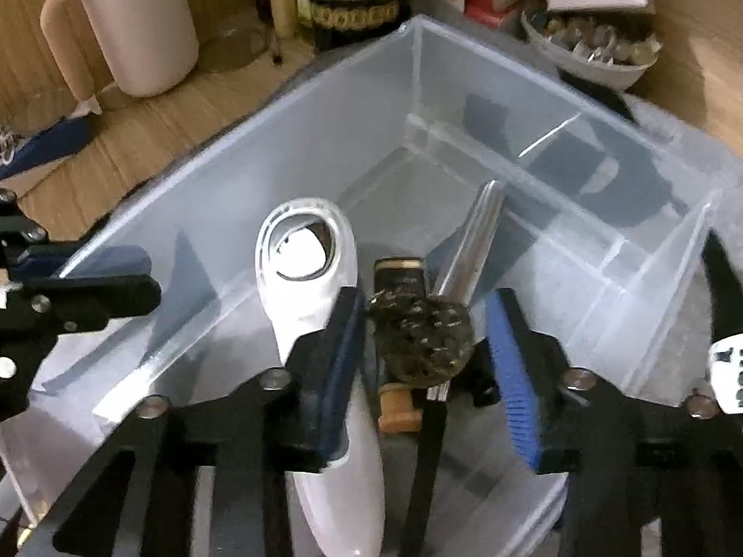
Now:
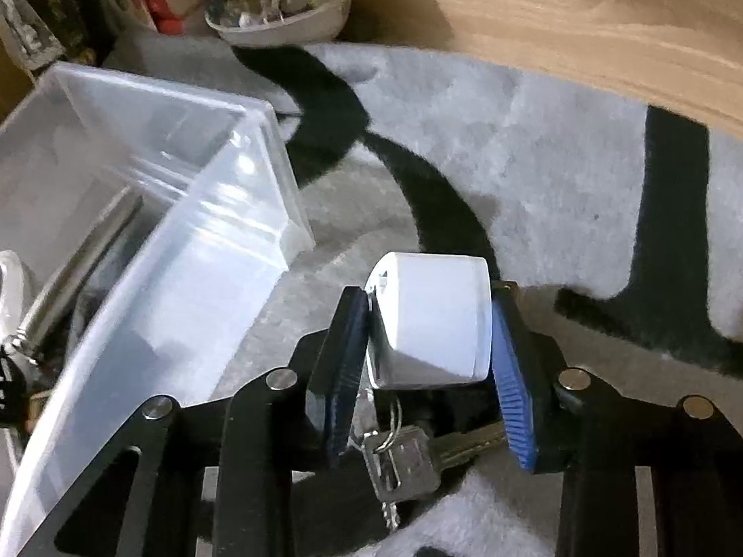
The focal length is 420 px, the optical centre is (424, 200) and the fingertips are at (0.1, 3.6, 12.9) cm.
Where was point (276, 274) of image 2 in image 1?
[622, 300]
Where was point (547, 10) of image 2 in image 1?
out of view
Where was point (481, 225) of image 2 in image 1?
out of view
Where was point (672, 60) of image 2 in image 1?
out of view
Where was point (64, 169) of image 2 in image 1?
[379, 124]
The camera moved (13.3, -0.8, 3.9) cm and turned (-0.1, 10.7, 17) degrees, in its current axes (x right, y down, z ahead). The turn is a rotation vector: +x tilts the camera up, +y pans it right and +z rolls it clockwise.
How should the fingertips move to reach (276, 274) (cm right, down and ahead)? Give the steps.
Match in image 1: (622, 300)
Lens distortion: too large to triangulate
Estimated depth ~ 16.7 cm
Right of the camera ~ -6.2 cm
Down from the camera ~ 3.1 cm
From the fingertips = (right, down, depth) - fingertips = (-6.2, 3.1, 16.7) - (0.1, 3.6, 12.9) = (-6.3, -0.5, 3.8) cm
Between the fingers? no
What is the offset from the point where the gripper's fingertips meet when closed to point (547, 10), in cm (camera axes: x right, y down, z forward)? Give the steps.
Match in image 1: out of view, so can't triangulate
Estimated depth ~ 25.8 cm
Right of the camera ~ 8.5 cm
Down from the camera ~ -13.1 cm
From the fingertips = (right, down, depth) - fingertips = (8.5, -13.1, 25.8) - (0.1, 3.6, 12.9) = (8.4, -16.7, 12.9) cm
Between the fingers? no
